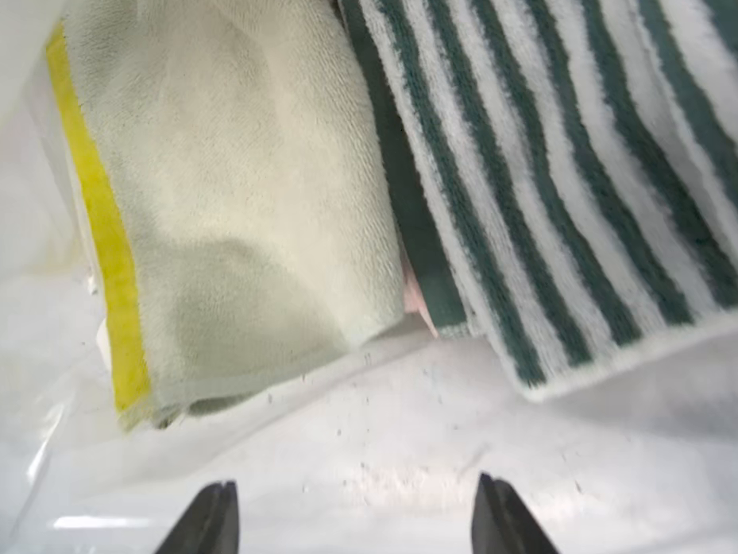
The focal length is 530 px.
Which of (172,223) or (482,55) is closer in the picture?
(482,55)

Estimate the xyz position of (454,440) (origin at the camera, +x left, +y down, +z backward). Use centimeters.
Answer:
(-3.5, 6.1, -22.8)

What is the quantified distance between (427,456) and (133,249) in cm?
15.3

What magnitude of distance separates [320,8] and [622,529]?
0.199 m

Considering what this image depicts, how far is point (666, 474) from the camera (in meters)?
0.192

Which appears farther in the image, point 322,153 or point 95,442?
point 95,442

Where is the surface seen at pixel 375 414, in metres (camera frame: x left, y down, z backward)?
(-0.002, 0.055, -0.246)

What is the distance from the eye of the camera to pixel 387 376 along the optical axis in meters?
0.242

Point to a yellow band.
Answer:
(102, 215)

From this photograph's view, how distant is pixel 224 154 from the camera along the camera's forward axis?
0.212 meters

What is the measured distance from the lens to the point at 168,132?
224 mm

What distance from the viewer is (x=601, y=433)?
7.91 inches

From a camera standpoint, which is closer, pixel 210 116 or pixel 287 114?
pixel 287 114

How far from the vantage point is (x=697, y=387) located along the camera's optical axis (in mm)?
186

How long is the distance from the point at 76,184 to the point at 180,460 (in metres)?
0.152

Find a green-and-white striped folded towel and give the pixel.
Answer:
[647,61]

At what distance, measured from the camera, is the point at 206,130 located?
213 millimetres

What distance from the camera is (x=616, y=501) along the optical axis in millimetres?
200

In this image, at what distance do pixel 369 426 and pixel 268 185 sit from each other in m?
0.111
